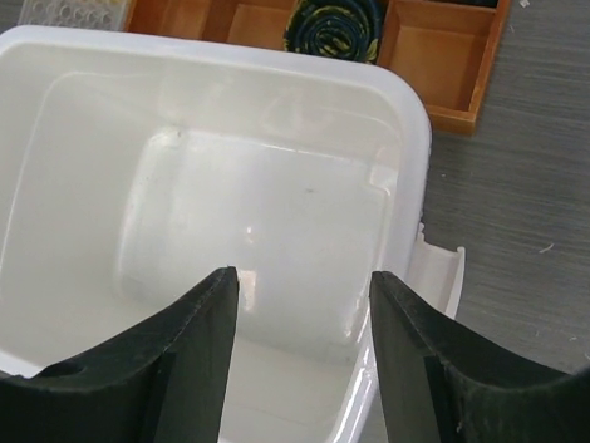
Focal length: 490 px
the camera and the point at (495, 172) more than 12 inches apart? Yes
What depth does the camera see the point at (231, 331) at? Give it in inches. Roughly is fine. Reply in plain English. Around 6 inches.
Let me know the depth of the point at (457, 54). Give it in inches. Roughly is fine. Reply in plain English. Depth: 17 inches.
